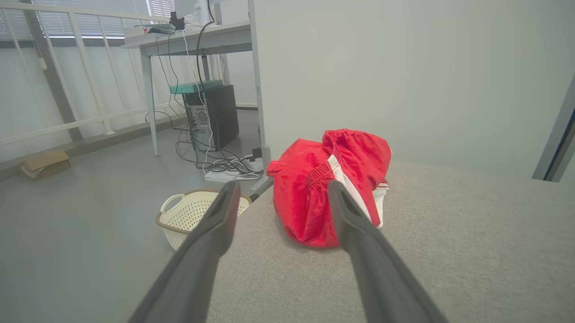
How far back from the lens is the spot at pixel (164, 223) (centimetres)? 73 centimetres
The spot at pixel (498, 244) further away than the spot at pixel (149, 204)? Nope
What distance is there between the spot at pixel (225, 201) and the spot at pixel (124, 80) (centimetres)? 235 centimetres
